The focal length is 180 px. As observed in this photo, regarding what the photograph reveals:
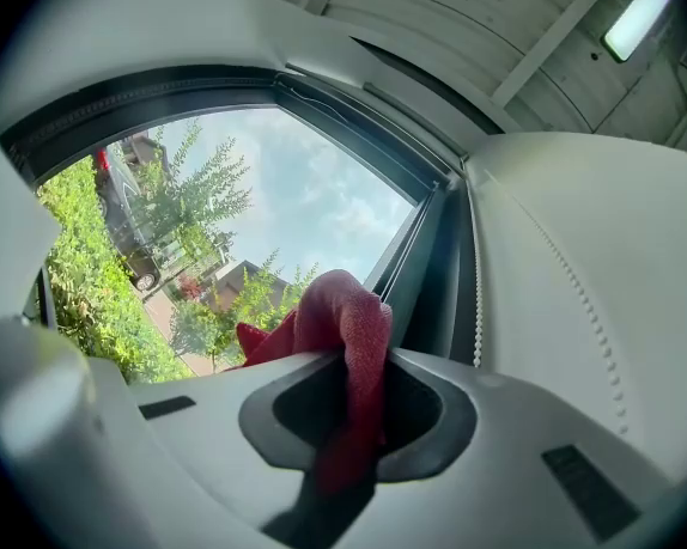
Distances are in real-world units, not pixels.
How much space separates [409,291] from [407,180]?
405mm

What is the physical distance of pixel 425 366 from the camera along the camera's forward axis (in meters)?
0.074

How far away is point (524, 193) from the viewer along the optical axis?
0.503 feet

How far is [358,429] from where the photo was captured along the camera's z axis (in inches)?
3.10

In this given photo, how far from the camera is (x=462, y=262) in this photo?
0.568 feet

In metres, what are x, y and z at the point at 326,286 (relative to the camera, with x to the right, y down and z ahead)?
(-0.010, 0.007, 0.109)

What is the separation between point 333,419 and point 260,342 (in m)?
0.070

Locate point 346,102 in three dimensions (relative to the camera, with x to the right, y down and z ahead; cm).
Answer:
(-0.4, -49.5, 39.3)

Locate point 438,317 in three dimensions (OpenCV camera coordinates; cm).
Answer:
(8.0, 3.8, 13.9)

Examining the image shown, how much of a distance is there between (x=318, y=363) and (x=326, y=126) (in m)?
0.627

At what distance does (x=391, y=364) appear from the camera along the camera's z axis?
8.2 cm

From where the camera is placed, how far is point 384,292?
0.590 feet

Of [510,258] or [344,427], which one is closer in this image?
[344,427]

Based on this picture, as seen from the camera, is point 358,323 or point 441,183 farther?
point 441,183

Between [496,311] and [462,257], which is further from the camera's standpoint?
[462,257]

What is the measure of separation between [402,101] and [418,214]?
0.947 m

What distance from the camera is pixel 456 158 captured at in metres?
0.723

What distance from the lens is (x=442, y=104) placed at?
669 millimetres

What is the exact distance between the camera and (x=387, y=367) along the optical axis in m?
0.085

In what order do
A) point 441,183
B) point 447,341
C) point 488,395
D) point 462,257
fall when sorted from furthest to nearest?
point 441,183 → point 462,257 → point 447,341 → point 488,395

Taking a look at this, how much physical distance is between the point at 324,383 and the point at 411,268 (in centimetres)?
14.9

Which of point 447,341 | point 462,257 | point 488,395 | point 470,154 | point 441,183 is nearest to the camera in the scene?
point 488,395

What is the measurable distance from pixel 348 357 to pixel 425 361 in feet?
0.125
